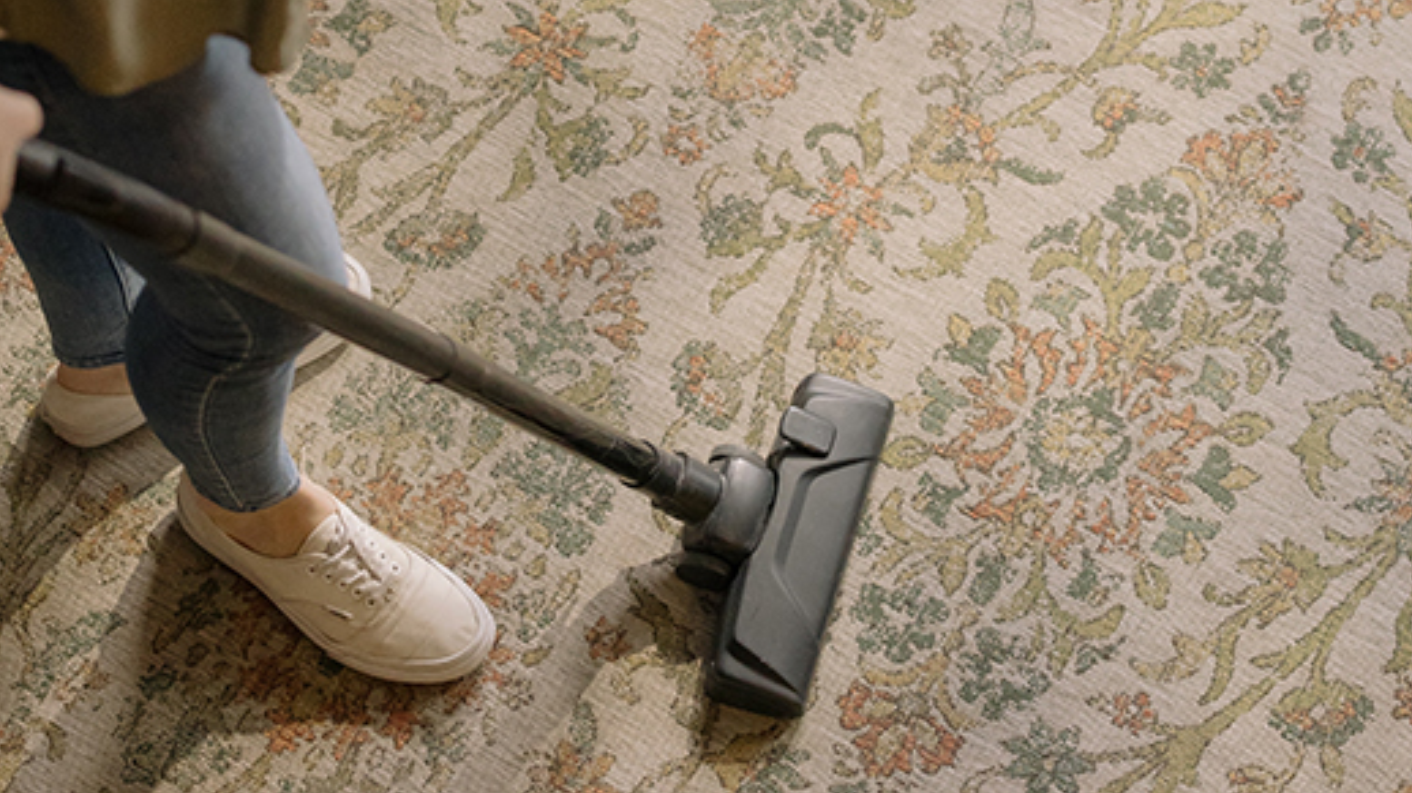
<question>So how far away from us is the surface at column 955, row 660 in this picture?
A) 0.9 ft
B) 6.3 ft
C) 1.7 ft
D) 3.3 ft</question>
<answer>B</answer>
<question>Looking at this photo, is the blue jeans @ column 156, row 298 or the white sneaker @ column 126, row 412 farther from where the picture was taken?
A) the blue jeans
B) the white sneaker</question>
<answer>B</answer>
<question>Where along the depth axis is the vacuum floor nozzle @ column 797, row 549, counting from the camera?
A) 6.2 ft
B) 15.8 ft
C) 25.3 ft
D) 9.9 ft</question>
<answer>A</answer>
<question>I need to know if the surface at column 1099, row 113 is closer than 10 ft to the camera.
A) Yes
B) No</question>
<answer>A</answer>
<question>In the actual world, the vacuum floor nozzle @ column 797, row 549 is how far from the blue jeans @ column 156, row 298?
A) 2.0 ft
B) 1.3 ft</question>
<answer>A</answer>
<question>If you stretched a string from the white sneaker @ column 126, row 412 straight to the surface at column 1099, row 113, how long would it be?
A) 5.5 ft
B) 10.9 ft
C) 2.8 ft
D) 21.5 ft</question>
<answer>C</answer>
